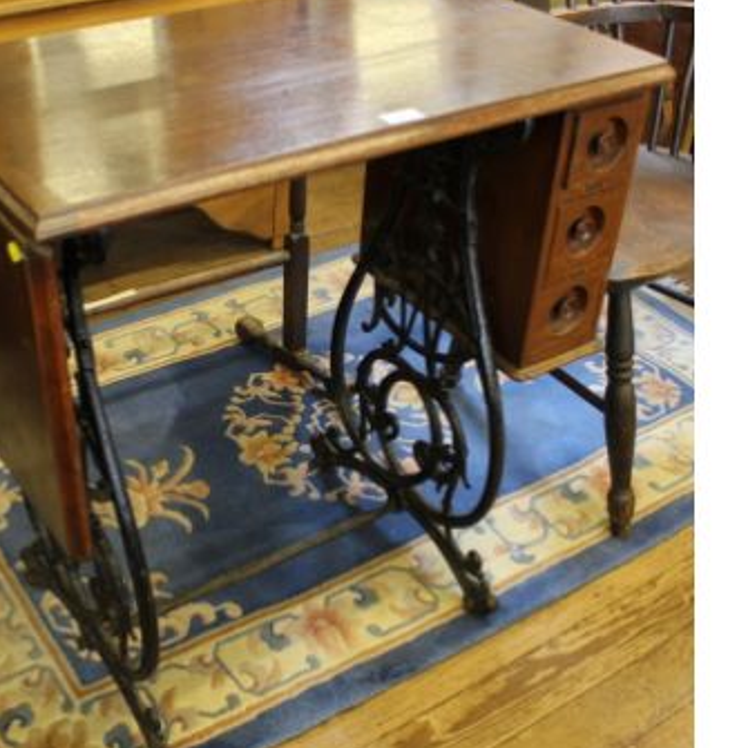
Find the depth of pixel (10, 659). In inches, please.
76.1 in.
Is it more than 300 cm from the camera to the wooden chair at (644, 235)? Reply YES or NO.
NO.
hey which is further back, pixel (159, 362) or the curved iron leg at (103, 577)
Pixel (159, 362).
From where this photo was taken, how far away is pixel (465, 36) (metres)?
1.767 m.
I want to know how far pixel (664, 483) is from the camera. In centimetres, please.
221.6 cm.
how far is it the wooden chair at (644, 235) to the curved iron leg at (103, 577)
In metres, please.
0.784 m.
